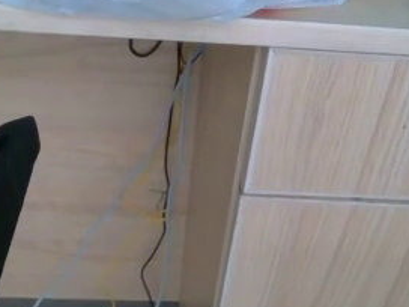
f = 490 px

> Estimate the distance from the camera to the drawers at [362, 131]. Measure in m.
Around 0.394 m.
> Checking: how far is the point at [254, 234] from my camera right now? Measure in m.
Estimated at 0.469 m.
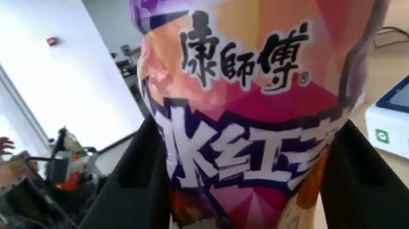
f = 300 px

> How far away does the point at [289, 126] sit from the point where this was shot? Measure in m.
The point at [289, 126] sits about 0.067 m away.
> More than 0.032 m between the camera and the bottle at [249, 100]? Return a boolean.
True
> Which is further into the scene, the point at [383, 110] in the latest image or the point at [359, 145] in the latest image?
The point at [383, 110] in the latest image.
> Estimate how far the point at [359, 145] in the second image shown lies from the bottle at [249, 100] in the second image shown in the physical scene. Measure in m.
Roughly 0.048 m.
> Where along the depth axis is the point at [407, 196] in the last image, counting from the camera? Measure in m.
About 0.073 m.
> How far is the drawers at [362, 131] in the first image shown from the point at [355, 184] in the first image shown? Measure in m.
I get 0.059 m.
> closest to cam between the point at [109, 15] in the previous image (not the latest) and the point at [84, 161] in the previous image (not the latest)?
Going with the point at [109, 15] in the previous image (not the latest).
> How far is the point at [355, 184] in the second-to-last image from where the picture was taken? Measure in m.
0.431 m.
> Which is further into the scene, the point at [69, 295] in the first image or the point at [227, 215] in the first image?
My answer is the point at [69, 295] in the first image.
